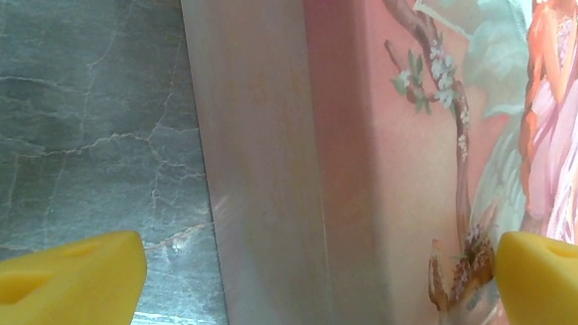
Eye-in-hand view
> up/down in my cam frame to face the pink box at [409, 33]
up
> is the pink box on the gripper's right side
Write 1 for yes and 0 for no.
1
